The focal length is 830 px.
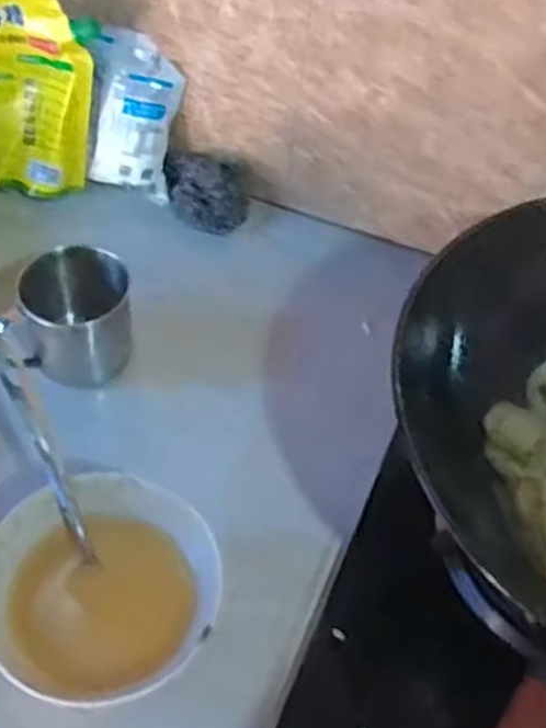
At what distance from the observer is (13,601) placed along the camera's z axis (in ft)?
1.70

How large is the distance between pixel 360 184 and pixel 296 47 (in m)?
0.14

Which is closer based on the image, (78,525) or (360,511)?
(78,525)

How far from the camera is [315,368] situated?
72.7cm

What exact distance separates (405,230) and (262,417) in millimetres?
251

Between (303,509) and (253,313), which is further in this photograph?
(253,313)

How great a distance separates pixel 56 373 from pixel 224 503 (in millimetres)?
181

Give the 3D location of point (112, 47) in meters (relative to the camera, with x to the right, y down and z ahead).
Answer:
(-0.152, -0.300, 0.773)

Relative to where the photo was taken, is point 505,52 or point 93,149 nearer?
point 505,52

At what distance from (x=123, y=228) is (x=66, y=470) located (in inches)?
14.38

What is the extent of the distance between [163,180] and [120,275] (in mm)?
208

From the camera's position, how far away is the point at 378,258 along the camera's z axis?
812 mm

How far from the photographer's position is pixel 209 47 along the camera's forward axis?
0.76 m

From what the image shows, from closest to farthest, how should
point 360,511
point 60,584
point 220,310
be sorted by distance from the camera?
point 60,584 < point 360,511 < point 220,310

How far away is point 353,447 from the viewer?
2.227 feet

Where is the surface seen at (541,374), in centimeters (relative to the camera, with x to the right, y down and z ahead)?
(19.9, 0.7, 63.2)

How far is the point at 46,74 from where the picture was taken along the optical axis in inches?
30.39

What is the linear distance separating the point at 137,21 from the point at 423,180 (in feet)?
1.01

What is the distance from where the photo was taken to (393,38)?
685mm

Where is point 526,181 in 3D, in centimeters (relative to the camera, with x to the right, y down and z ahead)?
(22.0, -15.9, 73.5)

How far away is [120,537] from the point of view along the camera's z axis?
55.5cm

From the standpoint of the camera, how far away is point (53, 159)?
0.82 meters

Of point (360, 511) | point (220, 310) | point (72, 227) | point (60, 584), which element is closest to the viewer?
point (60, 584)
